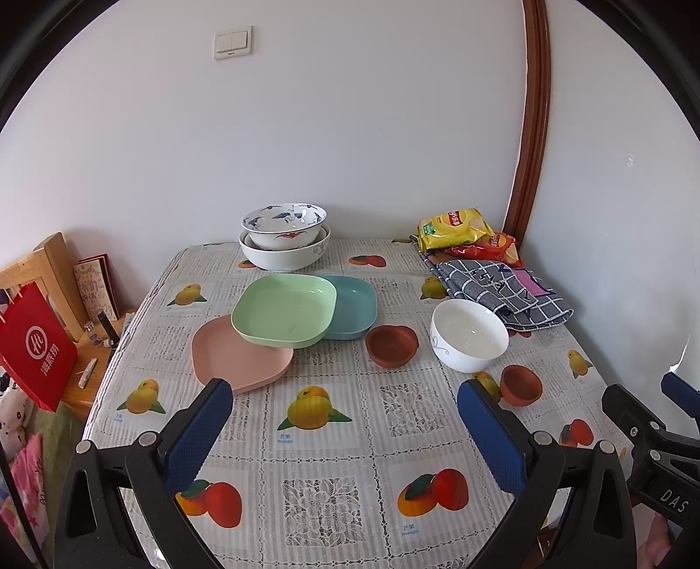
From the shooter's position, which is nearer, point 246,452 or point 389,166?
point 246,452

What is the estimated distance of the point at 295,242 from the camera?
0.494m

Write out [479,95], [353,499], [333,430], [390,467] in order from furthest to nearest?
[479,95] > [333,430] > [390,467] > [353,499]

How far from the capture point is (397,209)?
2.195 ft

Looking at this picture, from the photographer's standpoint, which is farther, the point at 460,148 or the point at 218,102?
the point at 460,148

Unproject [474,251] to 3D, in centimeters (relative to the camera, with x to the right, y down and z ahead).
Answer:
(30.7, -12.7, 58.7)

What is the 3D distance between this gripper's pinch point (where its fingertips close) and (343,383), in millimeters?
223

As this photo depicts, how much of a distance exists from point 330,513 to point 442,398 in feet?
0.670

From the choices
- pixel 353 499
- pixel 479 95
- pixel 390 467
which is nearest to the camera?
pixel 353 499

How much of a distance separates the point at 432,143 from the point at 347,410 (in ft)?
2.081

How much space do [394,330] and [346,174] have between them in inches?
16.40

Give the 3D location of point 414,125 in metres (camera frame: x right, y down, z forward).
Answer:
(0.167, -0.438, 0.538)

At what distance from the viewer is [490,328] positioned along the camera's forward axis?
1.224ft

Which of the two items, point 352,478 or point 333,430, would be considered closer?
point 352,478

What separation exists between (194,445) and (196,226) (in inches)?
26.90

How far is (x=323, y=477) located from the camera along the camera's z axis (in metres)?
0.243

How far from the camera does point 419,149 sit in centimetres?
57.8

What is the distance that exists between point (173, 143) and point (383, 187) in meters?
0.549

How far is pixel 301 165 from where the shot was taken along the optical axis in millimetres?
570

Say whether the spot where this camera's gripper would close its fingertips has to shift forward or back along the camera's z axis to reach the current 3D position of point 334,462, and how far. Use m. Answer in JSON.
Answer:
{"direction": "forward", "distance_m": 0.126}

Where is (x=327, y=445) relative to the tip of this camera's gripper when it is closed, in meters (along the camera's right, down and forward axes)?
(-0.020, 0.123, 0.142)

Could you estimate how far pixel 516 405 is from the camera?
0.958 feet

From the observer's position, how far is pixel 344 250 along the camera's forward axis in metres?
0.627

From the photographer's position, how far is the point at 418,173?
0.616 metres

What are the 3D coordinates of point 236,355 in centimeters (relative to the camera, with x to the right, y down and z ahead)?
(-15.5, 7.2, 35.7)

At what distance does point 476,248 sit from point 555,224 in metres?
0.286

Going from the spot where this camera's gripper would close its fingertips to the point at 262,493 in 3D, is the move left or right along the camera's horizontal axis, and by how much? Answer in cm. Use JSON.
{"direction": "left", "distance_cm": 8.6}
